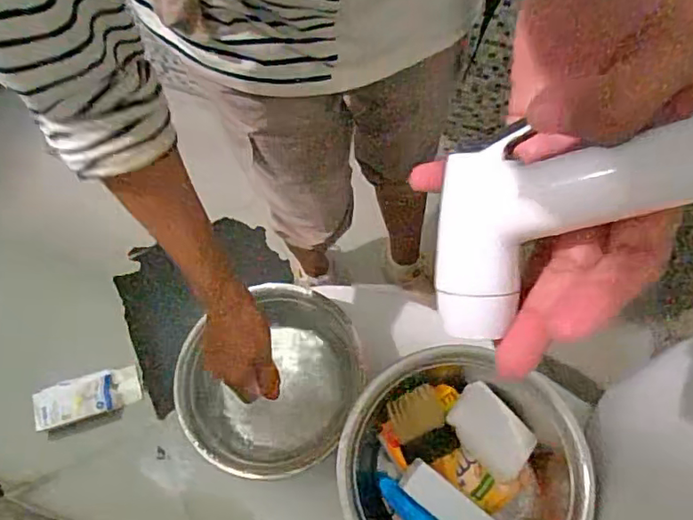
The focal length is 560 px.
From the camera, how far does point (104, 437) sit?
113.8 centimetres

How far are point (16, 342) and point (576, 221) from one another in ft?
4.666

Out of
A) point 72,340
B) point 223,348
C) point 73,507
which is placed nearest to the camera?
point 223,348

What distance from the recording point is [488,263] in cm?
20.8

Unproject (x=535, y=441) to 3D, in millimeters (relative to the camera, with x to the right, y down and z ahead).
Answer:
(227, 217, 670)

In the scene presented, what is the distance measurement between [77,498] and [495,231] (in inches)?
44.80

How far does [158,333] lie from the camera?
1.255 metres

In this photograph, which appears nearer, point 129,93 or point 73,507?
point 129,93

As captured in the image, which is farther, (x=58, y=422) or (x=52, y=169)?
(x=52, y=169)

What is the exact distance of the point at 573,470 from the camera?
0.617 m

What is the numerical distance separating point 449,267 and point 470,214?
22 millimetres

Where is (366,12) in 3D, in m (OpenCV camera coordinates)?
(0.018, -0.221, 0.499)

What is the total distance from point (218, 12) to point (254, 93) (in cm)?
10.7

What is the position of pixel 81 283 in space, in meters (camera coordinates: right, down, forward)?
(-0.695, 0.062, 1.468)

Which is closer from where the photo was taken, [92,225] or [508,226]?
[508,226]

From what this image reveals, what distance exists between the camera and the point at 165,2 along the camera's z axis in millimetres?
487

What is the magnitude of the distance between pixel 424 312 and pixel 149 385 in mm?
717

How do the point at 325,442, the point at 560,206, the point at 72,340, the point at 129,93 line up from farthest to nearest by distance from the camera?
1. the point at 72,340
2. the point at 325,442
3. the point at 129,93
4. the point at 560,206

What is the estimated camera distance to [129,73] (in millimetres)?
414

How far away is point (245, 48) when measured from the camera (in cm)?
52.9

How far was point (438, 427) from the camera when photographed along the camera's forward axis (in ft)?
2.195

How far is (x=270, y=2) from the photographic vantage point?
0.480 meters

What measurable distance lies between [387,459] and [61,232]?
1160mm
